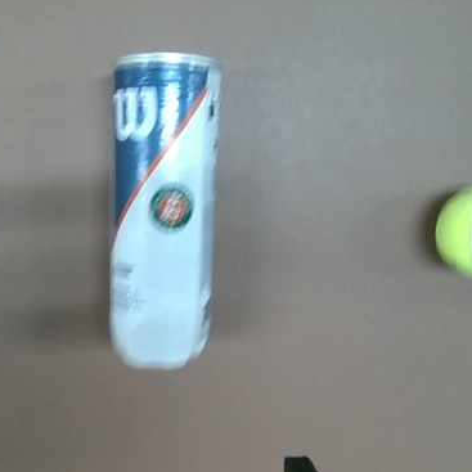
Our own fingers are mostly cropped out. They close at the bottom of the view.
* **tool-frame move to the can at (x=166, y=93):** 0.4 in right; 6.3 in up; 6.3 in forward
